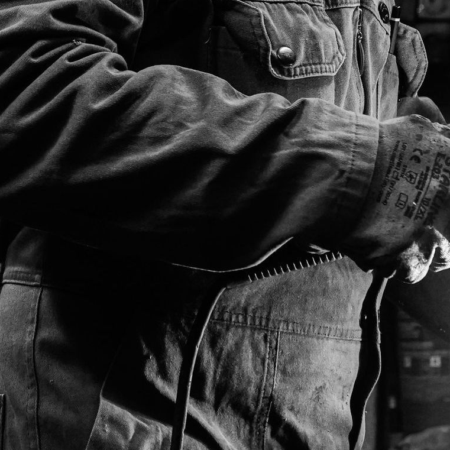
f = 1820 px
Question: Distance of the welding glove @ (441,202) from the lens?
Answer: 1.34 metres

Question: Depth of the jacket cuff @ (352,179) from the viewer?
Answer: 1.31 metres

